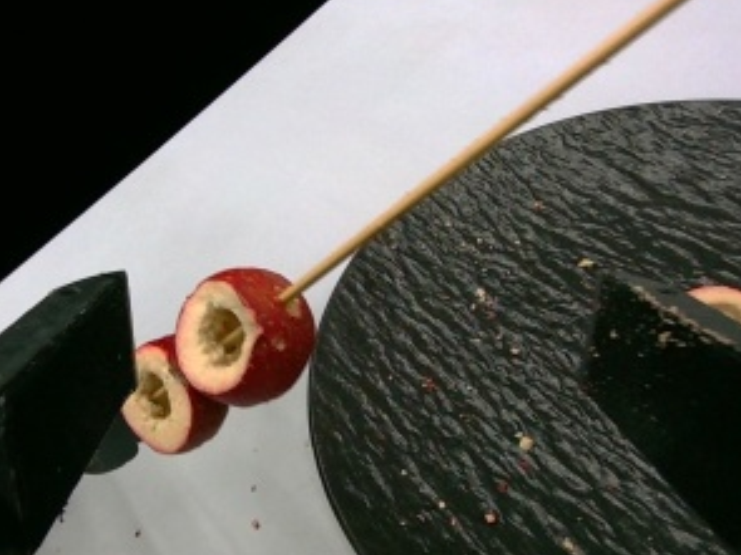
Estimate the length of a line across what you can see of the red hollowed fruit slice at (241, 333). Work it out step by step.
Physical size ≈ 3.0 cm
Edge pixels: (183, 304), (304, 365)
Size in pixels = sqrt((304 - 183)^2 + (365 - 304)^2) = 136 px
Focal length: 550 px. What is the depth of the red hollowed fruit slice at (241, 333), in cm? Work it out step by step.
Distance = focal length * physical size / size in pixels = 550 * 3.0 / 136 = 12.1 cm
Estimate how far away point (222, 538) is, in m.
0.206
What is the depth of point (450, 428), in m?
0.179
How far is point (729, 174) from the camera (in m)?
0.186
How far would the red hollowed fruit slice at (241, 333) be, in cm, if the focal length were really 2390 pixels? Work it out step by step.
Distance = focal length * physical size / size in pixels = 2390 * 3.0 / 136 = 52.7 cm
